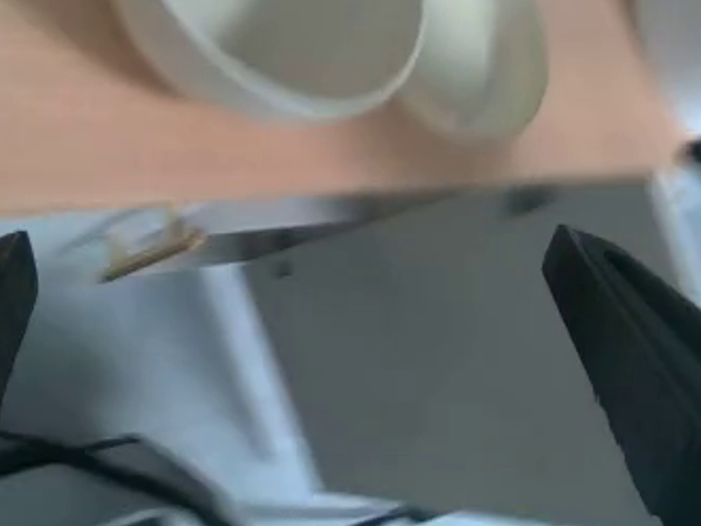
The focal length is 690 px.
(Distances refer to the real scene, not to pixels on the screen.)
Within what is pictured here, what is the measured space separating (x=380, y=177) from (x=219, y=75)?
0.511 ft

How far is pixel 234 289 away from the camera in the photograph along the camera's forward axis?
118.6cm

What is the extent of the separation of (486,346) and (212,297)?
51.6cm

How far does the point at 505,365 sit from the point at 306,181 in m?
0.510

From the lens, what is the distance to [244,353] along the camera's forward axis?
119.9 centimetres

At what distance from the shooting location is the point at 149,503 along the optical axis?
0.820 m

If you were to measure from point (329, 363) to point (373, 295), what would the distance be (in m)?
0.152

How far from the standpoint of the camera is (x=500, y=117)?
1.521ft

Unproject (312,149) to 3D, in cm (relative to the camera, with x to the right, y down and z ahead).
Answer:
(-2.1, -6.0, 36.4)

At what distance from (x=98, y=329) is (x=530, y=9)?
0.778m

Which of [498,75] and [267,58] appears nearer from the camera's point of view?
[267,58]

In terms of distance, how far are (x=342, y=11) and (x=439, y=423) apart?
0.655m

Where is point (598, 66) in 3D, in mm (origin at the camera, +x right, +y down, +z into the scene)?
(199, -161, 605)

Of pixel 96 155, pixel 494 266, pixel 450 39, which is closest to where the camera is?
pixel 96 155

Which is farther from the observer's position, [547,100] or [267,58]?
[547,100]

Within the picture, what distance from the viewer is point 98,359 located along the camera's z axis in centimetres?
101.0

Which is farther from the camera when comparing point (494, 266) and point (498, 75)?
point (494, 266)

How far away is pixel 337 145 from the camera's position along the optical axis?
378 millimetres

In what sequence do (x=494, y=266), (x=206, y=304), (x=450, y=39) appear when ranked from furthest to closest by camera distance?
(x=206, y=304) → (x=494, y=266) → (x=450, y=39)

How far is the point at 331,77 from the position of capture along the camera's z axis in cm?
31.8

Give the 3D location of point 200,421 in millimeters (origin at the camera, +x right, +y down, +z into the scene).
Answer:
(-256, 266, 1135)

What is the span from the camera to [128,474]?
0.847 meters

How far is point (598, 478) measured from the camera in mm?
763
